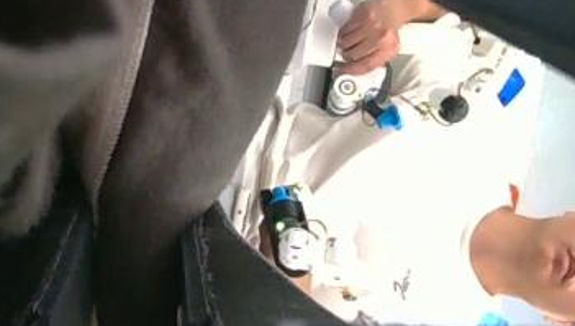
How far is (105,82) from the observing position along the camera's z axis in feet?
0.333

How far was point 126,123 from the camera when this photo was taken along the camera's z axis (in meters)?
0.107

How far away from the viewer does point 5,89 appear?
0.071 m

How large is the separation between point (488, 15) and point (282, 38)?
0.061 meters

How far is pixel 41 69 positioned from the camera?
7.6cm

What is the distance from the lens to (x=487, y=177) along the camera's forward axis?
1.347 metres

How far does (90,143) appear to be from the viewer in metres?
0.104

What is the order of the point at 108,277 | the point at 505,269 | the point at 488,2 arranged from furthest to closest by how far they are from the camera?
the point at 505,269 → the point at 488,2 → the point at 108,277

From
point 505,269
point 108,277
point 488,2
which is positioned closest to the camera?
point 108,277

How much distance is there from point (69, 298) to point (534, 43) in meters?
0.116

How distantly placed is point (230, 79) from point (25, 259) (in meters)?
0.042

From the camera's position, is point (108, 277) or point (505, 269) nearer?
point (108, 277)

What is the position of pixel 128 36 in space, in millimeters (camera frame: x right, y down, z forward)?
(-23, -18, 100)

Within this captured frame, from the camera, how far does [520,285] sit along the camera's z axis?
1.287 metres

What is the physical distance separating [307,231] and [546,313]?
17.45 inches

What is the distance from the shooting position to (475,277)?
1340mm

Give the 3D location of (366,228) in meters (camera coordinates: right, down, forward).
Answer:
(0.128, 0.109, 1.262)

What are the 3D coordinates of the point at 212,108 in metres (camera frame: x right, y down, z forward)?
(-0.012, -0.008, 0.110)

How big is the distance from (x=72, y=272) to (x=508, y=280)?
4.207 feet

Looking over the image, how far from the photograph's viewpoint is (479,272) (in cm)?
131.7

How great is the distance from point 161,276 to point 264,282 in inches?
1.17
